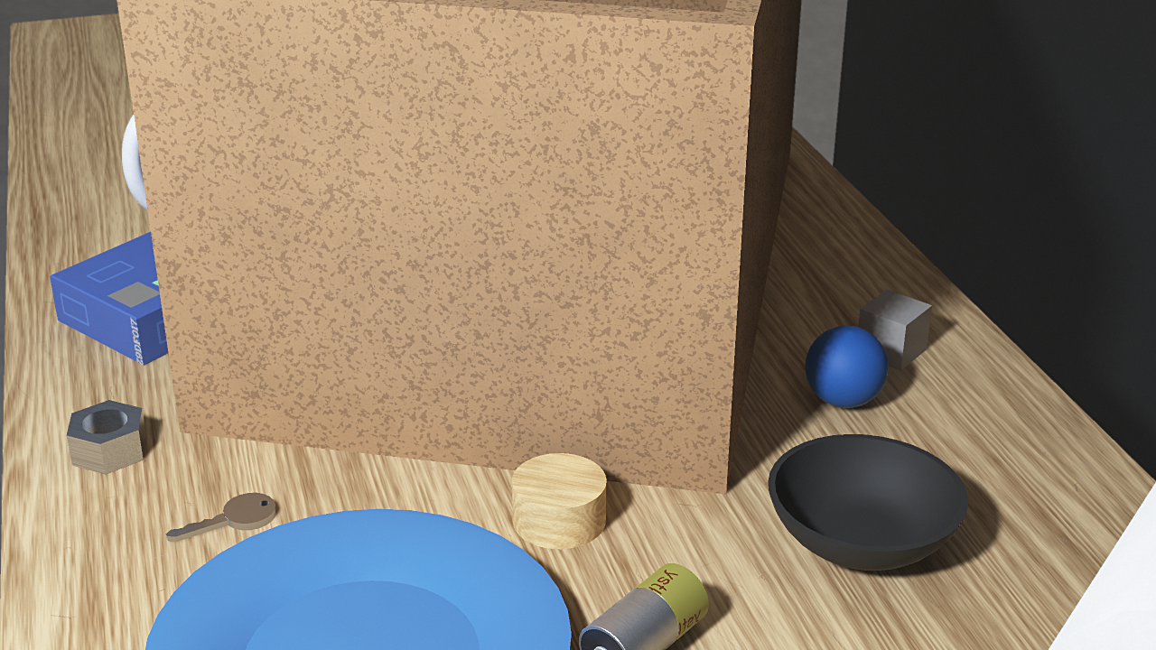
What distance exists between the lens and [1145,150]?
1.067 m

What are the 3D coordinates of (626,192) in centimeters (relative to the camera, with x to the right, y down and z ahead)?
(2.0, -5.4, 66.4)

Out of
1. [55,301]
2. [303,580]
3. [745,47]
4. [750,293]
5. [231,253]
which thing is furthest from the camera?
[55,301]

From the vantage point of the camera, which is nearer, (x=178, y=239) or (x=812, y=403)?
(x=178, y=239)

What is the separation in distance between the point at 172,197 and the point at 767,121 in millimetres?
274

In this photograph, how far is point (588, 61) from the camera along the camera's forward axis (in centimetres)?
63.9

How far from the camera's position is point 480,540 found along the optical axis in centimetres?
67.9

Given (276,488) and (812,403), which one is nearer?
(276,488)

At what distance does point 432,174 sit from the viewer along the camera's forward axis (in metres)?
0.677

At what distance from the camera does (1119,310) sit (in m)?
1.123

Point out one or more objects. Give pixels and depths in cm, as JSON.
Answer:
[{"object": "cube", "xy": [898, 326], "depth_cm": 81.1}, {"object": "ball", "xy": [846, 366], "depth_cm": 76.6}]

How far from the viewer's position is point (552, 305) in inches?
27.46

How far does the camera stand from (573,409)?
2.370ft

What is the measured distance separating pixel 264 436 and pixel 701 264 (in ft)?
0.757

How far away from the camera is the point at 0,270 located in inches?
91.68

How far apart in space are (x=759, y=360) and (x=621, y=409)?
0.135 meters

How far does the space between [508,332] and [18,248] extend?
37.1cm

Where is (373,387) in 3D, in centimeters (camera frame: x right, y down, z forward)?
(-9.3, 2.8, 73.7)
